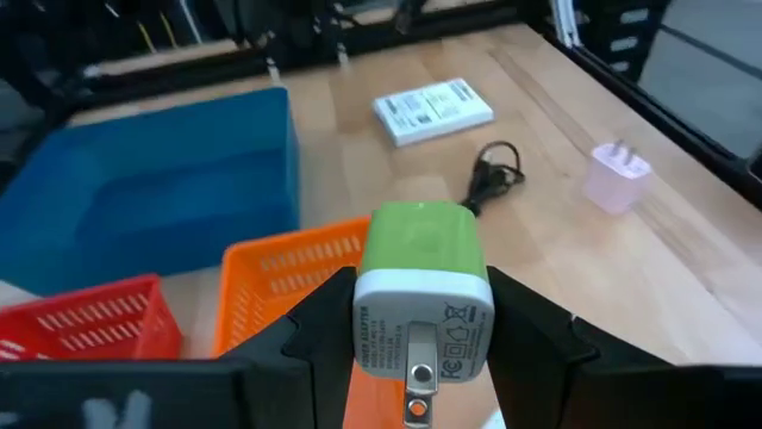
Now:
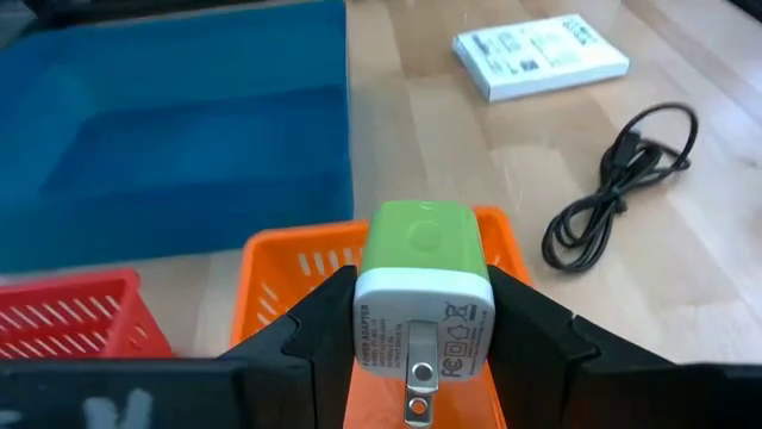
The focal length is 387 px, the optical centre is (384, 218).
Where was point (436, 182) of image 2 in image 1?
[358, 207]
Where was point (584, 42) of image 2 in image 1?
[463, 98]
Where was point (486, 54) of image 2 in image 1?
[394, 113]
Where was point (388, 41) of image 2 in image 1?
[327, 107]
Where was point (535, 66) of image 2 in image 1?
[428, 119]
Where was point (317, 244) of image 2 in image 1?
[269, 249]
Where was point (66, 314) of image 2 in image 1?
[110, 310]
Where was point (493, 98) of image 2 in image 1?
[399, 144]
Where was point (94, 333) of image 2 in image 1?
[131, 323]
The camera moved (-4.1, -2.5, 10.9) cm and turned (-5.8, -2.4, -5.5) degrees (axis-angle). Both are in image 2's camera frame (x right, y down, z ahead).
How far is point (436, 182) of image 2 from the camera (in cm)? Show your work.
Same point in image 1: (358, 207)
Lens distortion: small
With the camera's turn undone = (358, 207) rotated by (5.8, 2.4, 5.5) degrees = (377, 166)
Parallax in x = 377 - 436 = -59 px
Pixels from centre = 377 - 384 = -7 px
Depth = (focal length × move right - pixels from centre × move ahead) / parallax = (387 × (-4.1) - (-7) × 10.9) / (-59) = (-1586.7 - (-76.3)) / (-59) = -1510.4 / (-59) = 25.6 cm
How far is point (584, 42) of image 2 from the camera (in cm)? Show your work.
Same point in image 1: (463, 98)
Lens distortion: small
With the camera's turn undone = (463, 98) rotated by (5.8, 2.4, 5.5) degrees = (497, 62)
Parallax in x = 497 - 584 = -87 px
Pixels from centre = 497 - 384 = 113 px
Depth = (focal length × move right - pixels from centre × move ahead) / parallax = (387 × (-4.1) - 113 × 10.9) / (-87) = (-1586.7 - 1231.7) / (-87) = -2818.4 / (-87) = 32.4 cm
